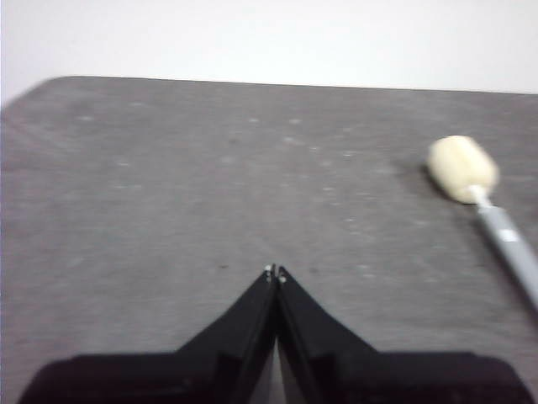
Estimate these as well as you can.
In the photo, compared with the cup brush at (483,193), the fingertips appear lower.
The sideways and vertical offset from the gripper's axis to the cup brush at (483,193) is 212 mm to the right and 56 mm down.
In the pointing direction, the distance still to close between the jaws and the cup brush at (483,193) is 254 mm.
